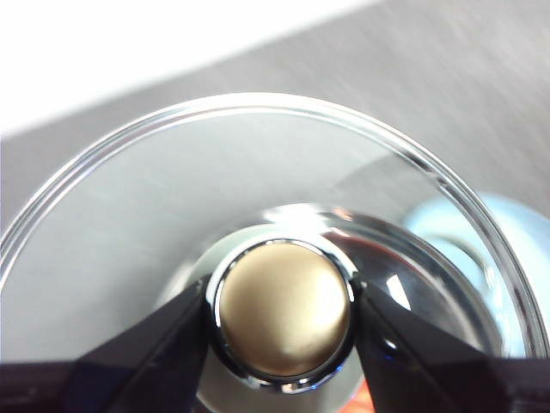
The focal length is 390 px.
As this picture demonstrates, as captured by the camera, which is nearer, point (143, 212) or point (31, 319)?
point (31, 319)

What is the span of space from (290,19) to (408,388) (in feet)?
2.553

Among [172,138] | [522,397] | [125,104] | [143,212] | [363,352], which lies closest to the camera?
[522,397]

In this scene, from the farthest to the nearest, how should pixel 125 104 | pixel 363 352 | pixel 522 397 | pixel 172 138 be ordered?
pixel 125 104 > pixel 172 138 > pixel 363 352 > pixel 522 397

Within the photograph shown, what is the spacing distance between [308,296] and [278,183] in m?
0.446

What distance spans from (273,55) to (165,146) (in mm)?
289

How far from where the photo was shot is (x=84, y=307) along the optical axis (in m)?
0.447

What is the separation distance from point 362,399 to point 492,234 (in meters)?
0.087

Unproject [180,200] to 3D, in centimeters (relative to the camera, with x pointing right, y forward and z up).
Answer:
(-13.9, 53.7, 1.0)

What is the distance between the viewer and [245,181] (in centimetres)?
55.1

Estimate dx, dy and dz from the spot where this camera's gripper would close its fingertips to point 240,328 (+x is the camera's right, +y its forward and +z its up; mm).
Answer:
(-11, -31, -5)

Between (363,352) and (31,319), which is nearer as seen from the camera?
(363,352)

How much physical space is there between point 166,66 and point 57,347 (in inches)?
18.42

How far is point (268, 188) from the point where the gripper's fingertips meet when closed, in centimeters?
41.3

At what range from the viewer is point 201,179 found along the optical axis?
0.558 meters

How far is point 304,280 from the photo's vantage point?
106 mm

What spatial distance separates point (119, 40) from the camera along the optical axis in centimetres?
60.1

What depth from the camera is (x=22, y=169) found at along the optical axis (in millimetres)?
587

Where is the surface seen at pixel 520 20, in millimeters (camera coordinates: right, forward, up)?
(479, 783, 375)

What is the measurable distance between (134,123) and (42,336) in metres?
0.350

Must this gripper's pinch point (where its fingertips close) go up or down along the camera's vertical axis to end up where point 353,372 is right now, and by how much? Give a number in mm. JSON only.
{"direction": "down", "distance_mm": 26}

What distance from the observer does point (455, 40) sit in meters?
0.750

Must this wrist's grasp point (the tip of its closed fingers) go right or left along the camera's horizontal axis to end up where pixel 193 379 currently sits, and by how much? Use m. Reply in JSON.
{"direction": "left", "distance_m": 0.023}

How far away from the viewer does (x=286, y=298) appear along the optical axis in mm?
104

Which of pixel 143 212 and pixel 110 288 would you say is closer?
pixel 110 288

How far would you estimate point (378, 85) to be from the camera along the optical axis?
2.216ft

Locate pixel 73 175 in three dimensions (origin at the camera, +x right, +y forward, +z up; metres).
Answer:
(-0.092, 0.174, 0.014)
